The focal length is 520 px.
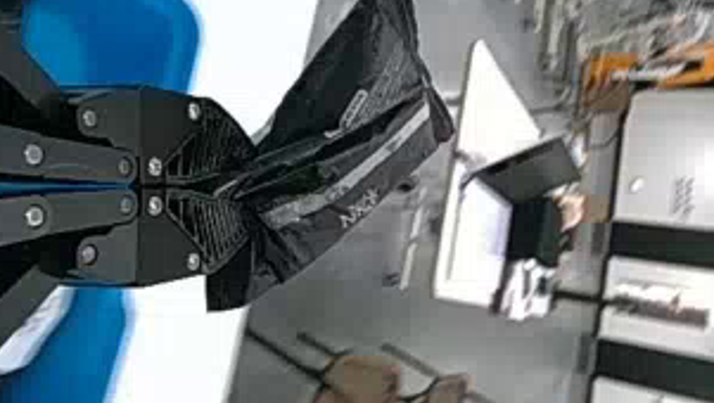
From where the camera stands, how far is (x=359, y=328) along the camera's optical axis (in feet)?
7.31

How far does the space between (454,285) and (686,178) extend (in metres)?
7.30

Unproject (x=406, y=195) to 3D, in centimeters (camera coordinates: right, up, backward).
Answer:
(12.7, 1.5, -126.9)

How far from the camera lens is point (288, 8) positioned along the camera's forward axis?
0.54 m

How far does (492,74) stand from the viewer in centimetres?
125.2

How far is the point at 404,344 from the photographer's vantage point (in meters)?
2.60

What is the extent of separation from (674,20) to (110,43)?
16.732ft

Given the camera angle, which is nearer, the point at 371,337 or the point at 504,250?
the point at 504,250

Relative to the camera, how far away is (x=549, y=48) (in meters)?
4.34

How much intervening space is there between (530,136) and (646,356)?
6823mm

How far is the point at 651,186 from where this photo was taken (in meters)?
7.13

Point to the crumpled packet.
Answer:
(347, 138)

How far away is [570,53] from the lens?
4.96 meters

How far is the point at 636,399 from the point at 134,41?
27.154ft

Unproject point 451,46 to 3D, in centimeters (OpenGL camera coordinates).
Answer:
(52.3, 85.1, -274.5)

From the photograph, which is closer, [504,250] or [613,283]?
[504,250]

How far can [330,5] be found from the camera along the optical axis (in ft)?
6.21

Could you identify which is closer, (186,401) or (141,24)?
(141,24)
